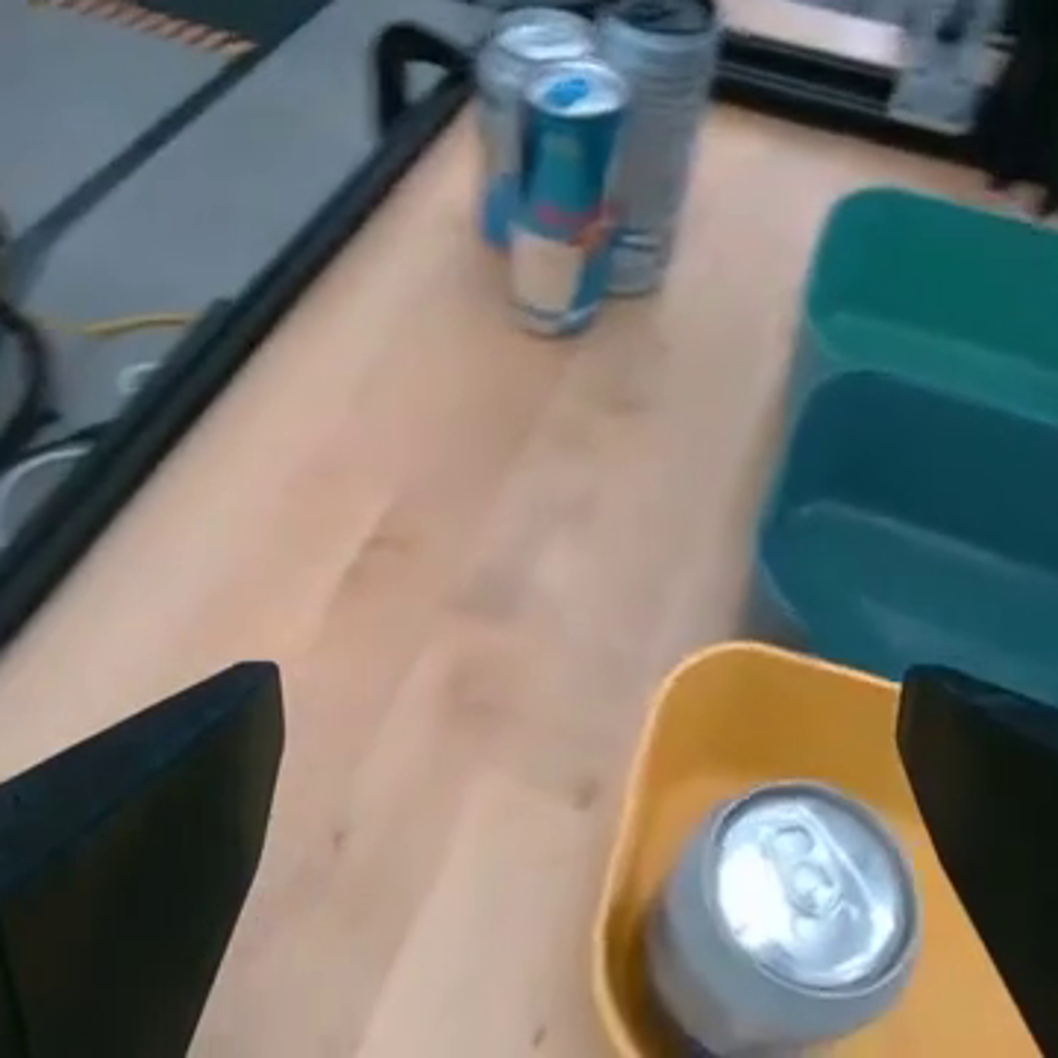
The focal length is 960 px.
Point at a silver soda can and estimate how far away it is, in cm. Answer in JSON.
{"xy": [786, 915], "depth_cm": 23.5}
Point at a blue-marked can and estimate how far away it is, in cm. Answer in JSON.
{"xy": [577, 98], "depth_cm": 43.8}
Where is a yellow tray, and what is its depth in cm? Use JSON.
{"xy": [765, 715], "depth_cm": 35.8}
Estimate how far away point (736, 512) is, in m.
0.467
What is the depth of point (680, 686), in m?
0.325
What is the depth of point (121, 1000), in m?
0.072
